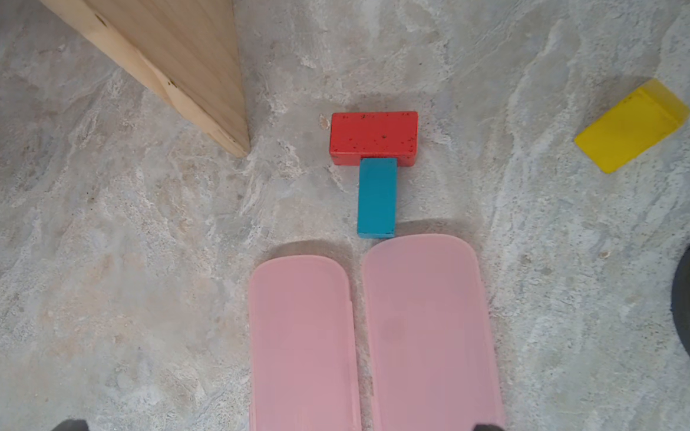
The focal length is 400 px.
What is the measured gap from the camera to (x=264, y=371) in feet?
0.927

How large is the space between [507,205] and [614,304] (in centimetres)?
8.2

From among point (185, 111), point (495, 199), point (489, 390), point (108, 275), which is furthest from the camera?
point (108, 275)

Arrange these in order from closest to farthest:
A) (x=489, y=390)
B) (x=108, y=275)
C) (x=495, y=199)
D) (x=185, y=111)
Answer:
(x=185, y=111)
(x=489, y=390)
(x=495, y=199)
(x=108, y=275)

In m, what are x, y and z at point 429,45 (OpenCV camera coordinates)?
(0.061, -0.120, 0.313)

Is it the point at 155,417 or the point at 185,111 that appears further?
the point at 155,417

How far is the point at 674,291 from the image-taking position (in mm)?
272

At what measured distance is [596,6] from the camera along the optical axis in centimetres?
30.2

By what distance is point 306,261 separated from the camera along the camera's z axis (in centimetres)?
29.3

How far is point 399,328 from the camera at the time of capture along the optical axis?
0.277m

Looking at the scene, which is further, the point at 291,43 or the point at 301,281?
the point at 291,43

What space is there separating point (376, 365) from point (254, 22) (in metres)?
0.276

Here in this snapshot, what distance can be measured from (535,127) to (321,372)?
21.6 centimetres

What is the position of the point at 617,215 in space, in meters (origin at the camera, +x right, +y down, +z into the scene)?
(0.168, 0.000, 0.284)

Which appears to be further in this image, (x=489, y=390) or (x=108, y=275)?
(x=108, y=275)

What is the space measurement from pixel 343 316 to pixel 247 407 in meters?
0.102

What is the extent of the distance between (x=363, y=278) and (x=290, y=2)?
224 mm

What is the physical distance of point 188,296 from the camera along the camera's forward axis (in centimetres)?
31.1

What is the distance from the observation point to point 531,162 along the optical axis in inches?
11.60

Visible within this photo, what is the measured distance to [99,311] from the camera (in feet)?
1.042

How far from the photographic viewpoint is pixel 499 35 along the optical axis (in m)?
0.307

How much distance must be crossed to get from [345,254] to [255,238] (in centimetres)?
7.3

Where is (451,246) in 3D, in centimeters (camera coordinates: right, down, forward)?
(6.7, 1.9, 28.0)
